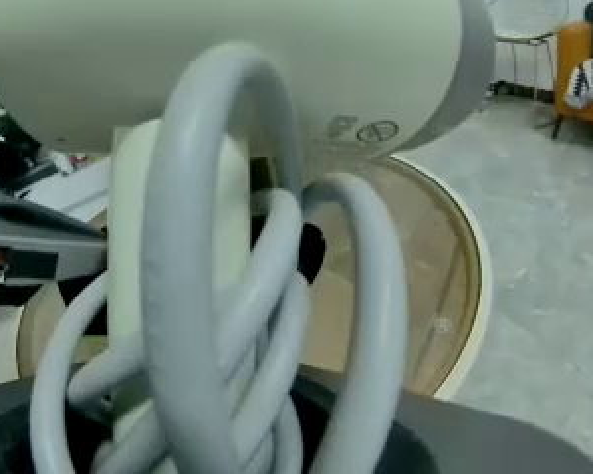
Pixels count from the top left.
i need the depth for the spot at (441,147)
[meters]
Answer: Roughly 1.47 meters.
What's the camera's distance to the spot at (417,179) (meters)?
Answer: It's roughly 0.42 meters from the lens.
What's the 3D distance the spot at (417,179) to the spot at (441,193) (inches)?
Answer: It comes to 2 inches.
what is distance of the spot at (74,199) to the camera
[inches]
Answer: 38 inches.
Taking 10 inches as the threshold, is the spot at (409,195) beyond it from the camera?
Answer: Yes.
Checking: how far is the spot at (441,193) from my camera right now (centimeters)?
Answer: About 38 centimeters from the camera.
